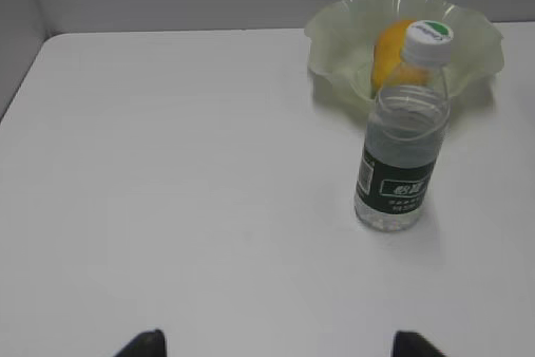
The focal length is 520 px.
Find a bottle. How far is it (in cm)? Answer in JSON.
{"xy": [411, 110], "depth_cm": 36.2}
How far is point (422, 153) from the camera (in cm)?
38.2
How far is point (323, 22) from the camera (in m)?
0.59
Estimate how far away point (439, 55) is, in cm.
33.8
